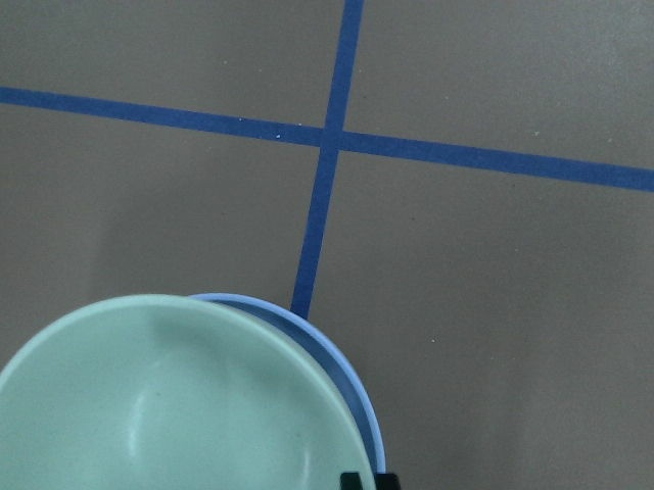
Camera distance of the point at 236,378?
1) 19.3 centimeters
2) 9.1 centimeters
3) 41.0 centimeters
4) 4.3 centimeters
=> 1
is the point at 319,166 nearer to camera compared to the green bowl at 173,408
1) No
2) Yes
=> 1
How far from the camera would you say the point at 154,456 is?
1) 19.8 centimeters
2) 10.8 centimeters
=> 1
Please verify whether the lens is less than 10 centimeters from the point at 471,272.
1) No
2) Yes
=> 1
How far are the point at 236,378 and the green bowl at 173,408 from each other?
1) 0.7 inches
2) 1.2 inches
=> 2
